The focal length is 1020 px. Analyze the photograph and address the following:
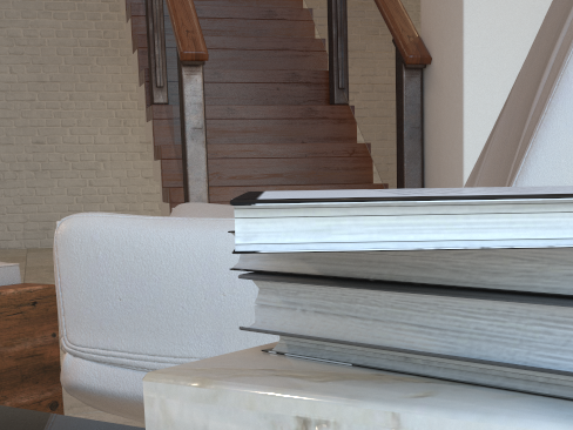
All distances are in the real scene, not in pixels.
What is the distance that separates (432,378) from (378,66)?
14.3 feet

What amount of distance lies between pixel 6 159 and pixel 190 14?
17.7 feet

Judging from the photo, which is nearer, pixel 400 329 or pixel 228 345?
pixel 400 329

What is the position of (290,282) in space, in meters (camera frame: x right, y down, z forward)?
(0.00, 0.03, 0.43)

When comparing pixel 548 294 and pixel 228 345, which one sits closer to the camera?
pixel 548 294

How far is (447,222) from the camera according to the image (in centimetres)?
31

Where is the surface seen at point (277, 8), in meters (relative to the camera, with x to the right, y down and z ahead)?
(-0.04, -1.11, 5.87)

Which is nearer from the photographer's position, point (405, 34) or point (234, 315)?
point (234, 315)

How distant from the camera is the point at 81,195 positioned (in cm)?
934

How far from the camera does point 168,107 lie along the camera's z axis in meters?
4.78

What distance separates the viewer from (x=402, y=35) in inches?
169

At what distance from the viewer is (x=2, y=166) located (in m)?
9.18

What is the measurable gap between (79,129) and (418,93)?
5.56 m

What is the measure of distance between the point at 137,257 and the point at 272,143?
3.50 metres

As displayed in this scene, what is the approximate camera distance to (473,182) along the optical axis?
2082 mm

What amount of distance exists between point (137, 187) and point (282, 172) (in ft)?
15.6

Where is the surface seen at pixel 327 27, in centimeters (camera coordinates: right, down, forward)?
(22, -95, 547)

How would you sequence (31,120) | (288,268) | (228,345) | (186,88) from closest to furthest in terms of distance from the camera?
(288,268)
(228,345)
(186,88)
(31,120)

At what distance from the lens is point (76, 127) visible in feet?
30.6

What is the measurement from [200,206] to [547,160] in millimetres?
981

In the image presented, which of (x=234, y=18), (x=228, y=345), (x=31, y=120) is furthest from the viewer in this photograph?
(x=31, y=120)

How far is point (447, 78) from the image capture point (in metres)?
4.04

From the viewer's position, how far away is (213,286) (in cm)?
139
